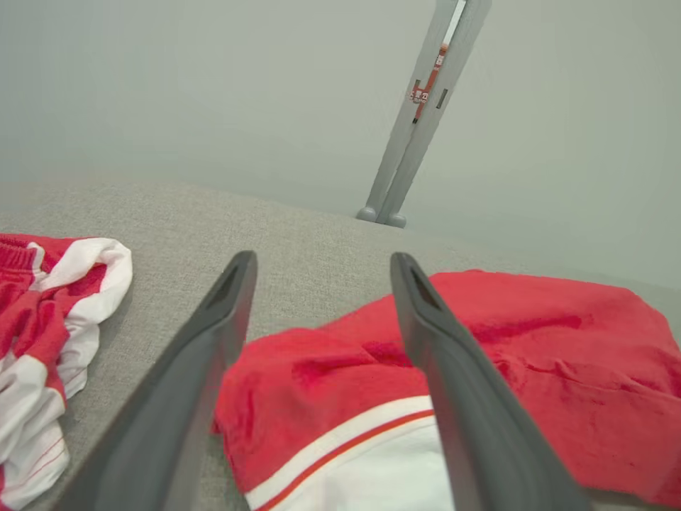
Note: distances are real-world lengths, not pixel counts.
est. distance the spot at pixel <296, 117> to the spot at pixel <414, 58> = 22.5 centimetres
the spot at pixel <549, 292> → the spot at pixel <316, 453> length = 24.6 centimetres
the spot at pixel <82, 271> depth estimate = 22.3 centimetres
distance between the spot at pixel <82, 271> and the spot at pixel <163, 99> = 48.8 centimetres
